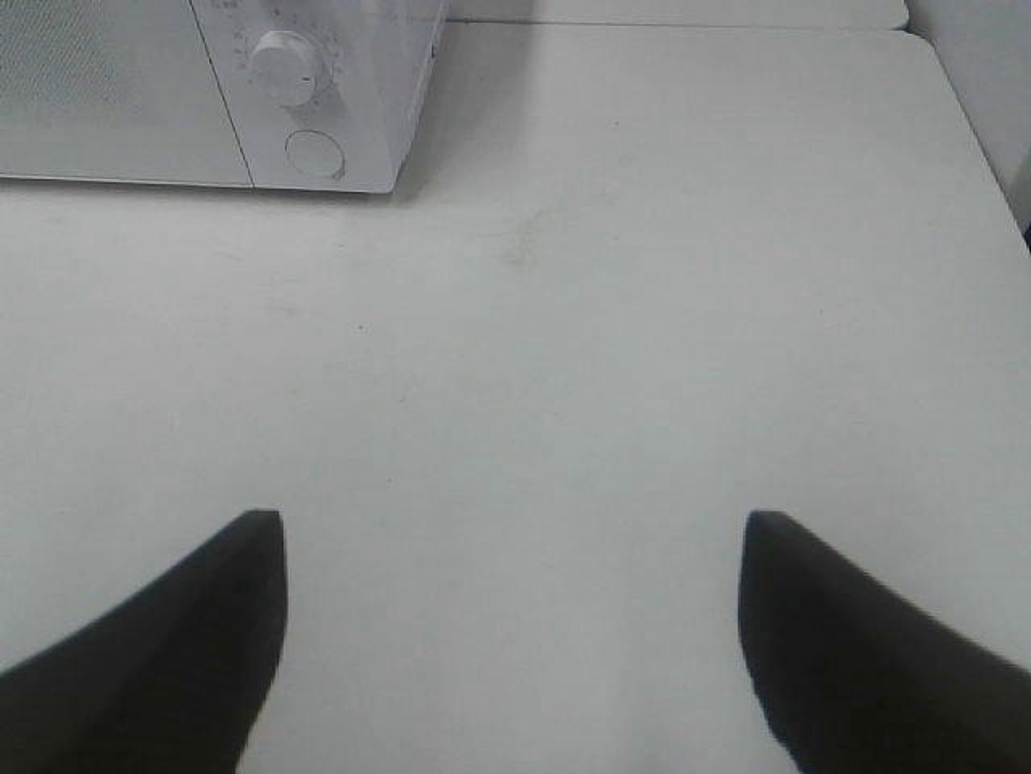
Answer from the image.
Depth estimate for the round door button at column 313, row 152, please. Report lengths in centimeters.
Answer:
Roughly 49.5 cm
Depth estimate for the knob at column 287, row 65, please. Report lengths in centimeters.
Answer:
Roughly 43.3 cm
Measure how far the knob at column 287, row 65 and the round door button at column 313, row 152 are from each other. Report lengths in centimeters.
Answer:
Roughly 6.9 cm
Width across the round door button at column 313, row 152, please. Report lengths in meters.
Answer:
Roughly 0.036 m
